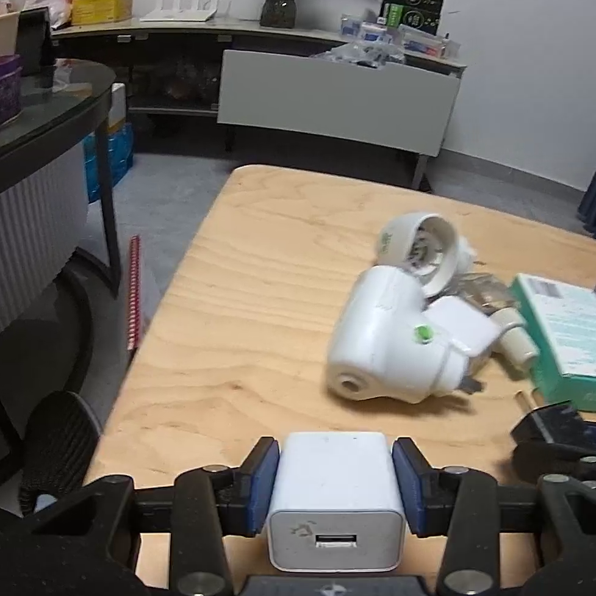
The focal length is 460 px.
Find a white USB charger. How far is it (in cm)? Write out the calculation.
Position in the image: (337, 498)
Edge pixels: (269, 502), (402, 502)
Apparent size = 402 - 269 = 133 px
Actual size ≈ 3.4 cm
Distance from the camera = focal length × actual size / apparent size = 460 × 3.4 / 133 = 11.8 cm
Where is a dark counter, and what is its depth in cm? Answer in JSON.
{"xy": [42, 119], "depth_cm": 31.5}
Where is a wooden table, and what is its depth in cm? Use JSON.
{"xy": [277, 270], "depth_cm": 29.7}
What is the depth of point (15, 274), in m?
0.39
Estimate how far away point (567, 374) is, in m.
0.23
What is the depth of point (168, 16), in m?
1.05
